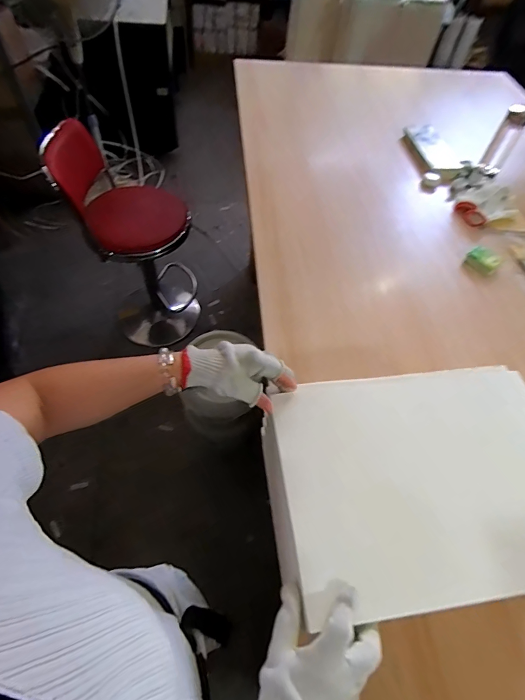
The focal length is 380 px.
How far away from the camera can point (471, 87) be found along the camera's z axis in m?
1.616

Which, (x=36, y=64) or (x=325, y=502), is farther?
(x=36, y=64)

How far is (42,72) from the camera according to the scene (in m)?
1.868

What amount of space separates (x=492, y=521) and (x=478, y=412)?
0.460 ft

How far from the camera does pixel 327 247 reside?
935mm

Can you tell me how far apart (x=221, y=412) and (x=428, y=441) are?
681 millimetres

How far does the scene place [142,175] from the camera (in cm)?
224.9

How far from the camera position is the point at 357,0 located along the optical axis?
196.3 cm

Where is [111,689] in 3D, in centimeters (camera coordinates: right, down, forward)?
(-9.3, 21.0, 23.5)

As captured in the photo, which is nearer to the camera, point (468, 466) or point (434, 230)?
point (468, 466)

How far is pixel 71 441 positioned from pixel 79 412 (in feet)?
3.517

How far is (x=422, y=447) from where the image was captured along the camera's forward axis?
0.501 metres

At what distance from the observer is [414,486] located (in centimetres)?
47.6

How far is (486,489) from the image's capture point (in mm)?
469

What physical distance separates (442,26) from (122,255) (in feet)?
7.144

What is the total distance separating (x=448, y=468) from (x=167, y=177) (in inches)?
88.06

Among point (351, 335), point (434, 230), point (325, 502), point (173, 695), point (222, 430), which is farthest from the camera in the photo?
point (222, 430)

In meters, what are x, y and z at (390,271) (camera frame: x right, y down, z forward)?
(0.323, -0.199, 0.956)

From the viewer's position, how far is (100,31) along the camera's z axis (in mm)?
1531

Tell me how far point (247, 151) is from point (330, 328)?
2.029 ft

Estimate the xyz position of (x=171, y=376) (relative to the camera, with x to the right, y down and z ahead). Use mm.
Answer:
(-113, 33, 469)

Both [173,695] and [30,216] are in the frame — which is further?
[30,216]

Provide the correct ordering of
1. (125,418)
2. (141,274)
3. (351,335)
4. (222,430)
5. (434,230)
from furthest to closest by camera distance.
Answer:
(141,274) > (125,418) > (222,430) > (434,230) > (351,335)
